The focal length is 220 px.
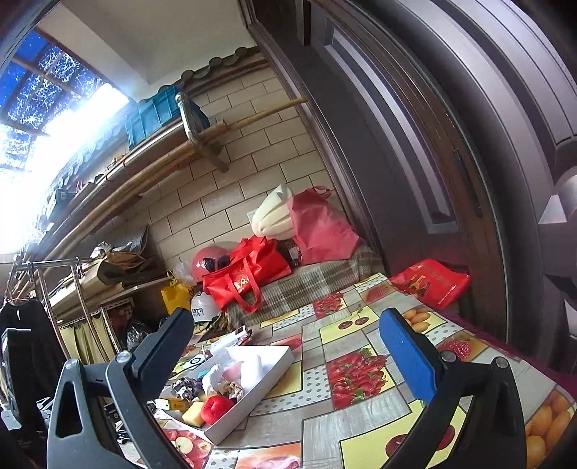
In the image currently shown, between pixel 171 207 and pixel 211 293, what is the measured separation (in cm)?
71.5

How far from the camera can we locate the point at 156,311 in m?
1.265

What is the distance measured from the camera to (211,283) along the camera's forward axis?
3.283ft

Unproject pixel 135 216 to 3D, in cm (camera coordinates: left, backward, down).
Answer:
(110.5, -134.8, -20.3)

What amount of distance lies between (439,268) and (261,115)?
1.025 meters

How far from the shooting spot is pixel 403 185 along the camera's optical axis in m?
0.835

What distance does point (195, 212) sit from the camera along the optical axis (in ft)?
4.354

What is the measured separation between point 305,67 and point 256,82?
566mm

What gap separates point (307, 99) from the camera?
91.8 cm

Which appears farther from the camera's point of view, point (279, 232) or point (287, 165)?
point (287, 165)

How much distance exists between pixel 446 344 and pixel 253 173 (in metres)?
1.285

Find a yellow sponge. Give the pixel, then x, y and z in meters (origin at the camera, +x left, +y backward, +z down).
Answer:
(193, 414), at (0.182, -0.311, 0.333)

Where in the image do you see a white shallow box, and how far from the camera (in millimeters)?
(263, 393), 372 millimeters

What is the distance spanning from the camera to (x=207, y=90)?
1305 mm

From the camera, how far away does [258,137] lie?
1.302m

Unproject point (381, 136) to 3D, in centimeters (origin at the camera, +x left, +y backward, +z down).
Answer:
(-41.2, -82.2, -46.7)

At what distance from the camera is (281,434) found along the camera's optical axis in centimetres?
25.1

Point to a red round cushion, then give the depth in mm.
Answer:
[216,408], 299 mm

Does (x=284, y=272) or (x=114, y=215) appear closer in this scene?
(x=284, y=272)
